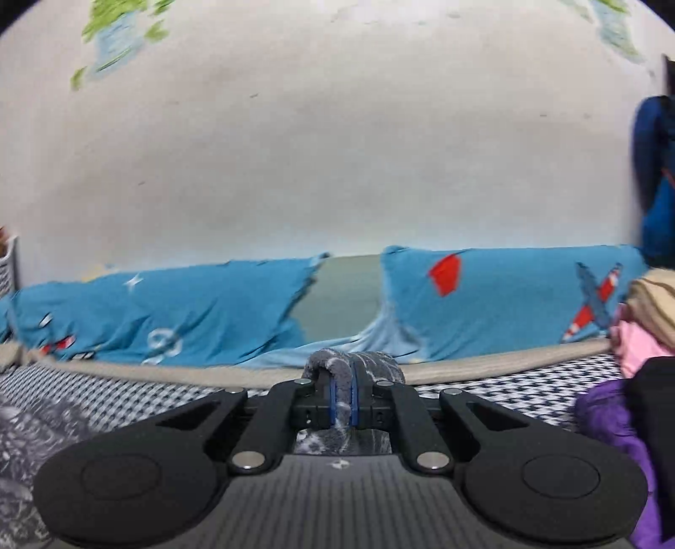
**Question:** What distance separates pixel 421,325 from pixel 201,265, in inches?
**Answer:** 14.7 in

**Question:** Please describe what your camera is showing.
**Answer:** My gripper is at a grey patterned cloth above a black-and-white patterned surface, with blue printed fabric along a pale wall and more fabrics piled at the right.

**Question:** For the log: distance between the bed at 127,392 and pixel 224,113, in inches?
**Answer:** 20.2 in

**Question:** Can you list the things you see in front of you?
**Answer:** I see my black gripper, a grey patterned cloth, blue printed fabric, a black-and-white patterned surface, piled fabrics on the right and a pale wall.

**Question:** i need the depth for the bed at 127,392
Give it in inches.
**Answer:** 16.7 in

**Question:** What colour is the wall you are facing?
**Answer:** The wall is off-white, with some green and light blue markings near the top.

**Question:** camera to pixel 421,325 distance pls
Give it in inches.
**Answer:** 17.6 in

